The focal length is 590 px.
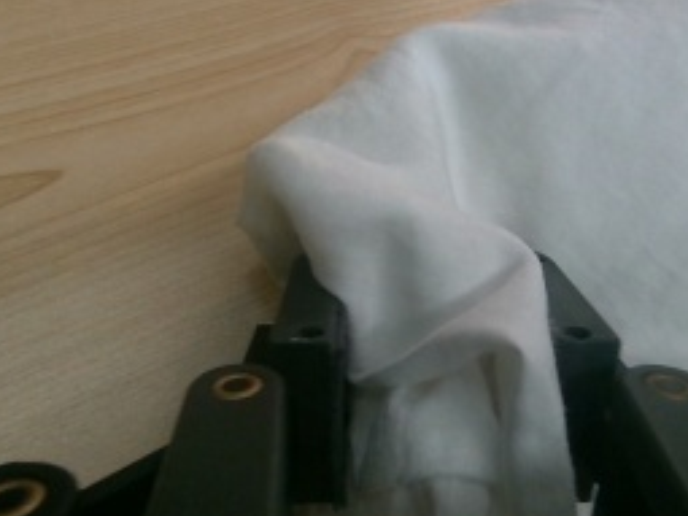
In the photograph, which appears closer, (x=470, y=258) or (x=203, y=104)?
(x=470, y=258)

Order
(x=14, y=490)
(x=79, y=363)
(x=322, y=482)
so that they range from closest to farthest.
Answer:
(x=14, y=490) < (x=322, y=482) < (x=79, y=363)

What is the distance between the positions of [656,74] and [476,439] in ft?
0.419

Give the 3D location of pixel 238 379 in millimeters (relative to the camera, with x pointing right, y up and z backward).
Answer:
(-13, -16, -75)

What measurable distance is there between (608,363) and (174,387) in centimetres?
7.2

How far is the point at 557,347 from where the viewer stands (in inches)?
3.08

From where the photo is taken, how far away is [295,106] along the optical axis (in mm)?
135

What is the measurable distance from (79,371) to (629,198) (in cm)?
12.6

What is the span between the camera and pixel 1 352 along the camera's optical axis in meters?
0.104

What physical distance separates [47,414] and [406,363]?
6.2cm

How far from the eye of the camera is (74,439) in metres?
0.099

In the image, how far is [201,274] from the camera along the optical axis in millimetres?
115

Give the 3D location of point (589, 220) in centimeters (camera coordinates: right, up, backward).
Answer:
(5.7, 0.9, -13.4)

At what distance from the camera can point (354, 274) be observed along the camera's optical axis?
9.5 centimetres

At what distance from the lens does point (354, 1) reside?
15.3 cm

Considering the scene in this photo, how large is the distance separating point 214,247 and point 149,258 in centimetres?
1.3

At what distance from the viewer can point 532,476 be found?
0.073 meters

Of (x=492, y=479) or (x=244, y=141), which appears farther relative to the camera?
(x=244, y=141)

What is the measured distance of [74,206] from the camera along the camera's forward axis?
0.118 metres

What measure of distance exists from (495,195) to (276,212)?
5.7 centimetres

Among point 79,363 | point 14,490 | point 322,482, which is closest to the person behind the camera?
point 14,490

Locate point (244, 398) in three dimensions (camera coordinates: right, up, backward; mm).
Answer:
(-12, -17, -72)

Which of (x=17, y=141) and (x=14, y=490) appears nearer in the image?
(x=14, y=490)
